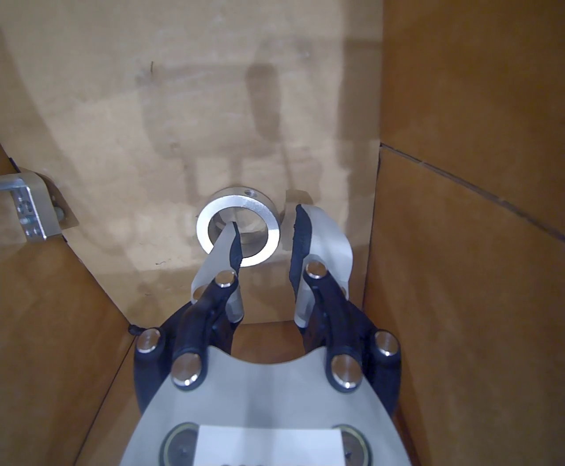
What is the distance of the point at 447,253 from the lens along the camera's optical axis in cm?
7.1

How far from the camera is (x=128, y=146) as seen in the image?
11.2 centimetres

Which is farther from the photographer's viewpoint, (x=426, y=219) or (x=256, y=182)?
(x=256, y=182)

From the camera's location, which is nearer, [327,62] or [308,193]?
[327,62]

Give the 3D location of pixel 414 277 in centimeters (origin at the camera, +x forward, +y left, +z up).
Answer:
(9.5, -6.6, -2.5)

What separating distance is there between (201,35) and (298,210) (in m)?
0.092

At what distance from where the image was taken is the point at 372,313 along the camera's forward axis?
159mm

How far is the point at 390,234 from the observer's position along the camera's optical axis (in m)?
0.114

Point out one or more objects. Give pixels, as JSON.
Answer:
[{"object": "metal ring", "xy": [241, 199]}, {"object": "small metal bracket", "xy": [27, 208]}]

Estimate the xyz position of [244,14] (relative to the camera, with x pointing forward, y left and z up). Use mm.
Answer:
(82, 12, 88)

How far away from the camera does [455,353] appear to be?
0.233 ft

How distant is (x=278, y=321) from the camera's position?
19.3 cm

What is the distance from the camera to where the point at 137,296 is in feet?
0.579

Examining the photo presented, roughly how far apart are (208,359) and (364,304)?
15.0 cm

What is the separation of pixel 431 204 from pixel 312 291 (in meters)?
0.056

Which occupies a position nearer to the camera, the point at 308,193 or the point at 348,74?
the point at 348,74

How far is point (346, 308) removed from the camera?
75mm

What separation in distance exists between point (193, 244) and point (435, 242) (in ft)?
0.449
